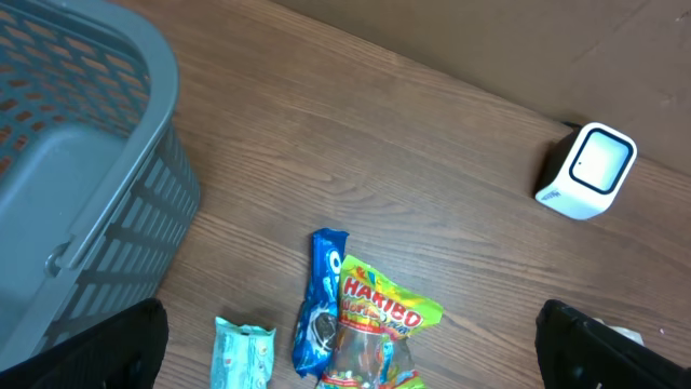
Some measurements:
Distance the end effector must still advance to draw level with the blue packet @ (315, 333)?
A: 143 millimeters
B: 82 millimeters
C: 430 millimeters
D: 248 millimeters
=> D
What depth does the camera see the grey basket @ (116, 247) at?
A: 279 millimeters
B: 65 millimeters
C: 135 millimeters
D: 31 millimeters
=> A
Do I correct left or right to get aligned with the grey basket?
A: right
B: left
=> B
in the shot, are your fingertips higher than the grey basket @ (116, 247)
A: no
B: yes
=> A
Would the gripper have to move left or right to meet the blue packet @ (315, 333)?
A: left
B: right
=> A
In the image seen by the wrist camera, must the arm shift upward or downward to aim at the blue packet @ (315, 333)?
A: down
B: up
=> A
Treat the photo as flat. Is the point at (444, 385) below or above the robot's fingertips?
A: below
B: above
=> A
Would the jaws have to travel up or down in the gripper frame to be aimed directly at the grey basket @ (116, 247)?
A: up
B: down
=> B
